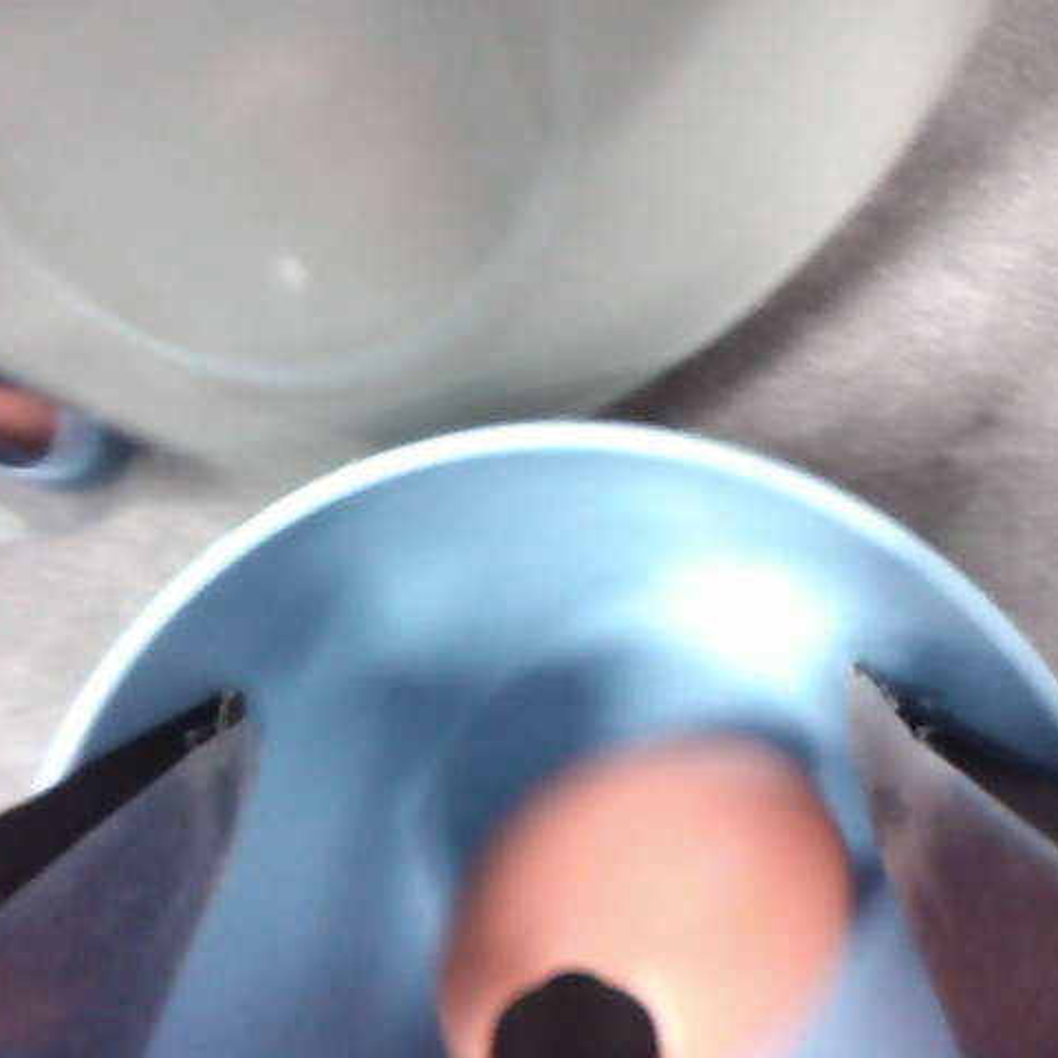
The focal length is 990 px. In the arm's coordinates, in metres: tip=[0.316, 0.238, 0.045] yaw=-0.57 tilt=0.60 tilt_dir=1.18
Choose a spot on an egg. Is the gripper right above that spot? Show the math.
Egg: pixel (653, 882)
Spot straight below the gripper: (570, 720)
Gap right in the image: about 0.012 m
Gap up in the image: about -0.019 m
Image right, in the arm's axes = (cos(yaw), sin(yaw)) = (cos(-0.57), sin(-0.57)) = (0.842, -0.540)
Image up, in the arm's axes = (-sin(yaw), cos(yaw)) = (0.540, 0.842)
Move = gap right * image right + gap up * image up = 0.012 * (0.842, -0.540) + (-0.019) * (0.540, 0.842) = (0.000, -0.022) m
New position = tip + move = (0.316, 0.238) + (0.000, -0.022) = (0.316, 0.216) m
Length of the move = sqrt(0.000^2 + (-0.022)^2) = 0.022 m
Lined up (within 0.02 m)? 0.022 >= 0.02, so no
